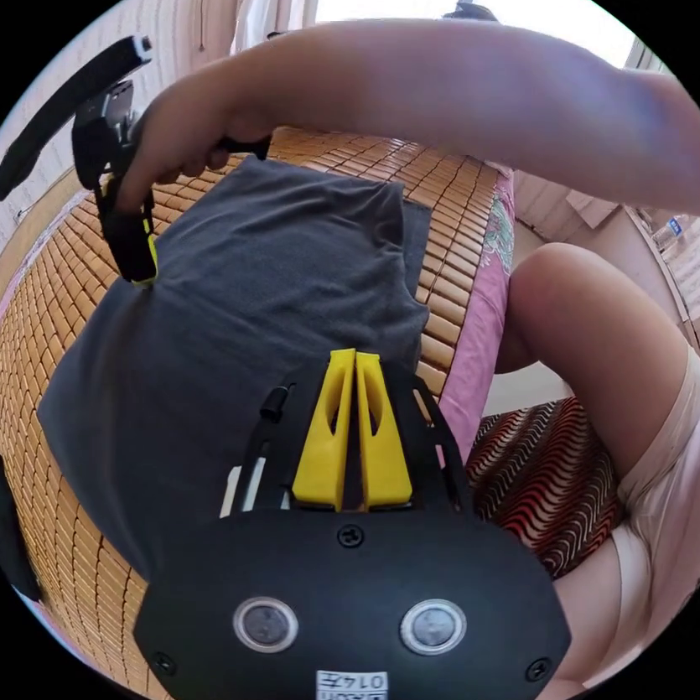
### I need to know: is the spot at <433, 493> nearer the camera than the spot at <417, 210> is? (yes/no)
yes

### So is the spot at <230, 317> further from the camera than 7.1 inches, would you say? (yes/no)
yes

### Relative to the camera, is the spot at <280, 210> nearer than the spot at <260, 365>? (yes/no)
no

### Find the depth of the spot at <267, 171>. Reply in plain English.
The distance between the camera and the spot at <267, 171> comes out to 12.4 inches.

### depth of the spot at <403, 443>
Reply in plain English.
The photo places the spot at <403, 443> at a depth of 3.0 inches.

